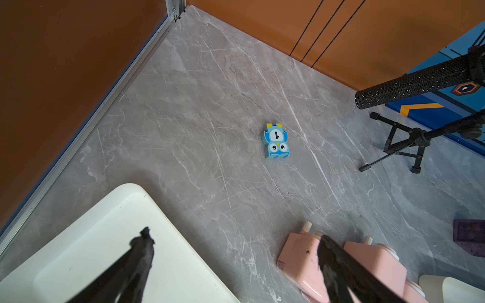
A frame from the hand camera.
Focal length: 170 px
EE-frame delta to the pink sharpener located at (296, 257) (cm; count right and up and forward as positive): 8.8, -16.2, 9.6
